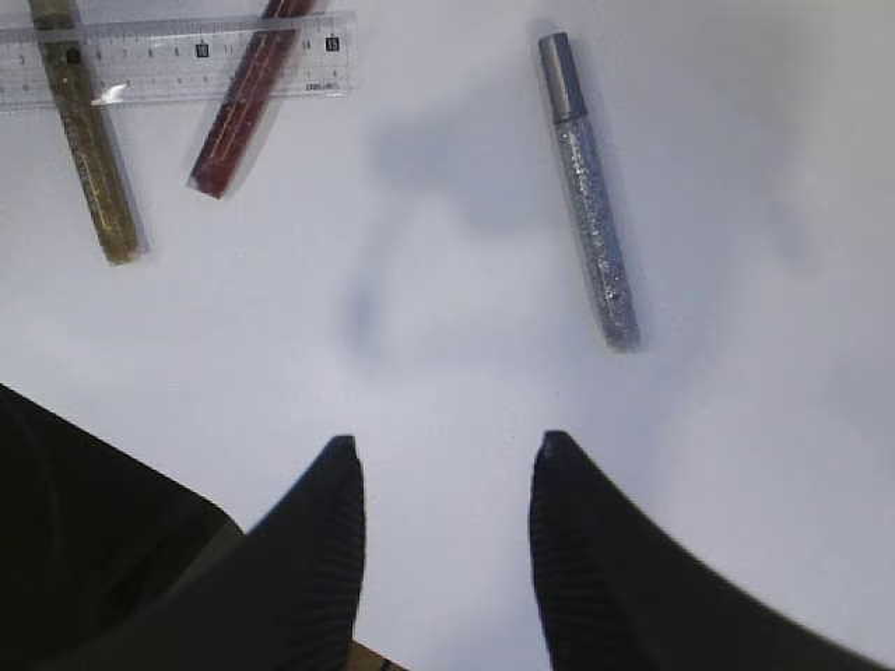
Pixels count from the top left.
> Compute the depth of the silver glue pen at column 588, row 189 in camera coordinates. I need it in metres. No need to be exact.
0.27 metres or so.
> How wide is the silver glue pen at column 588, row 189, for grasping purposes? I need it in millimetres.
Roughly 16 millimetres.
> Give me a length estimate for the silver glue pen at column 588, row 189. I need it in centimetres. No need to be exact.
13 centimetres.
